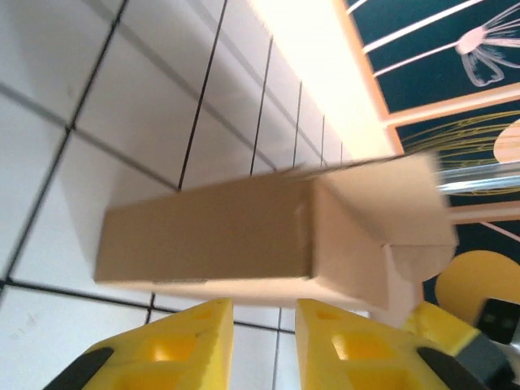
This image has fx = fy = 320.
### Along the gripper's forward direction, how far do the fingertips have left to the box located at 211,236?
70 mm more.

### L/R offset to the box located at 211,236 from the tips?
26 mm left to line up with the box located at 211,236.

